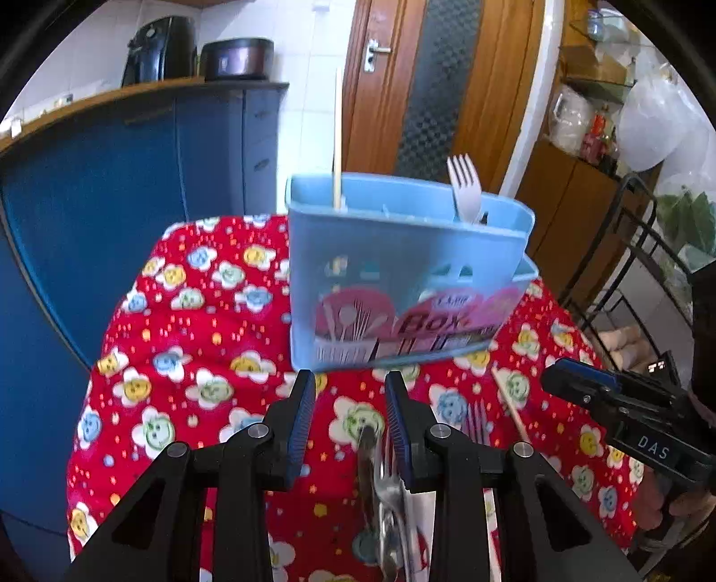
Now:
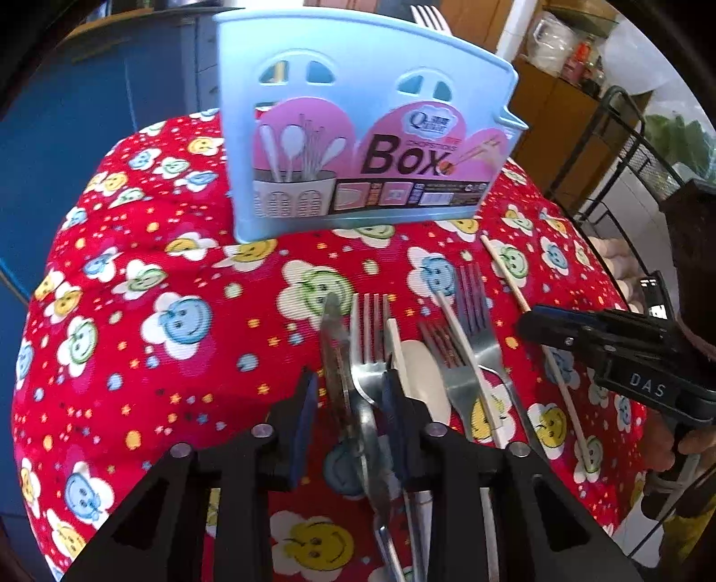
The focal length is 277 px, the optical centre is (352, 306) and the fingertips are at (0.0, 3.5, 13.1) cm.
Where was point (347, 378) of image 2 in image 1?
[375, 485]
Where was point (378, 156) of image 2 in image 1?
[411, 324]
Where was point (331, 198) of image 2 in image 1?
[373, 351]
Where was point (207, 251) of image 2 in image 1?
[269, 376]
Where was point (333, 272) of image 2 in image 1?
[371, 409]
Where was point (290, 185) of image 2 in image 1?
[343, 343]
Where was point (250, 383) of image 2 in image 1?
[305, 484]
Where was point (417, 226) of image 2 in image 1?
[438, 365]
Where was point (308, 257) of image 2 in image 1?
[352, 395]
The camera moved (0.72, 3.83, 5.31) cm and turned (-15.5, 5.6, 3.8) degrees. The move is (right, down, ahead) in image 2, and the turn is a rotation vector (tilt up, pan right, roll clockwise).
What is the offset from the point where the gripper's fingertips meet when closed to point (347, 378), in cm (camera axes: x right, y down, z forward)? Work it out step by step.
Same point in image 1: (375, 485)
Lens distortion: too large to triangulate
Estimated depth ~ 12.7 cm
Right of the camera = (x - centre x) * depth / focal length = (347 - 352) * 12.7 / 277 = -0.2 cm
Down from the camera = (y - centre y) * depth / focal length = (378 - 306) * 12.7 / 277 = 3.3 cm
From the fingertips = (right, down, depth) - fingertips = (-0.2, 3.3, 12.7) - (0.0, 3.5, 13.1) = (-0.2, -0.2, -0.4) cm
Between the fingers? yes
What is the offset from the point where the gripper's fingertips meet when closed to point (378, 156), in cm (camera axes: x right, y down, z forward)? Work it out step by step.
Same point in image 1: (411, 324)
Lens distortion: too large to triangulate
Estimated depth ~ 12.8 cm
Right of the camera ~ 1.3 cm
Down from the camera ~ -7.8 cm
From the fingertips = (right, down, depth) - fingertips = (1.3, -7.8, 12.8) - (0.0, 3.5, 13.1) = (1.3, -11.3, -0.3) cm
Between the fingers? no
